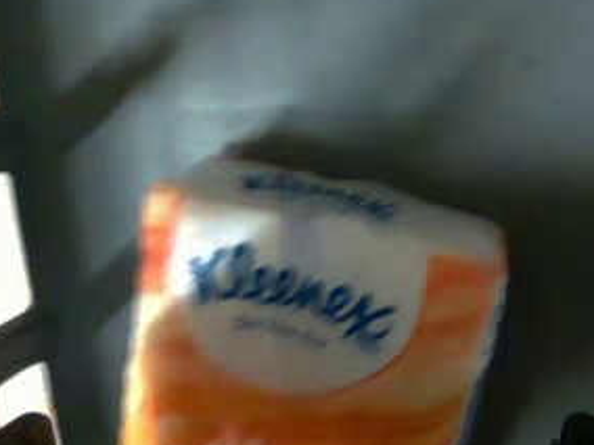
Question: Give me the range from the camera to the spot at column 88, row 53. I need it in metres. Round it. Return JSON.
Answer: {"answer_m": 0.13}

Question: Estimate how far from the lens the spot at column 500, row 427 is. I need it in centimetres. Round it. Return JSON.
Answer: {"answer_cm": 13}

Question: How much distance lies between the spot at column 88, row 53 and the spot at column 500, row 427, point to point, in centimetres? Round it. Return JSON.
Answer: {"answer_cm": 11}

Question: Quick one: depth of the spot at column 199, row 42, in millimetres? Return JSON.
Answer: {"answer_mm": 124}

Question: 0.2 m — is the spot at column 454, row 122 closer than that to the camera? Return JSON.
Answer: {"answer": true}

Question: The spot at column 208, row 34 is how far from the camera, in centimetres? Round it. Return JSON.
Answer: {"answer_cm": 12}

